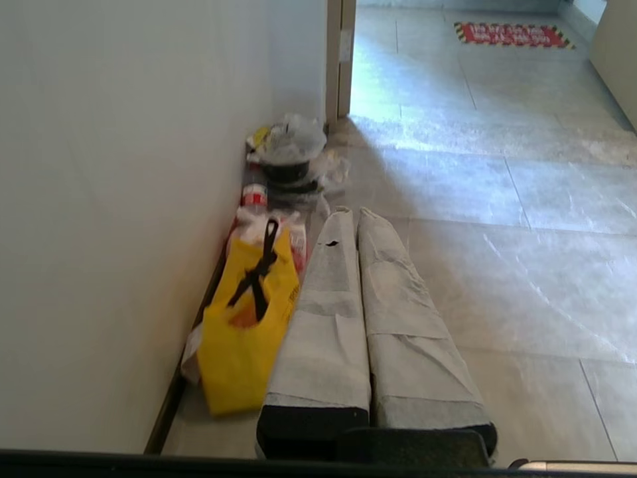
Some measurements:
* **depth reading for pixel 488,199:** 127 cm
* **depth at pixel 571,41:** 240 cm
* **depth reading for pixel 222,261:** 101 cm
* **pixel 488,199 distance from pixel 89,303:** 110 cm
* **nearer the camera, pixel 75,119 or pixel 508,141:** pixel 75,119
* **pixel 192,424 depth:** 76 cm
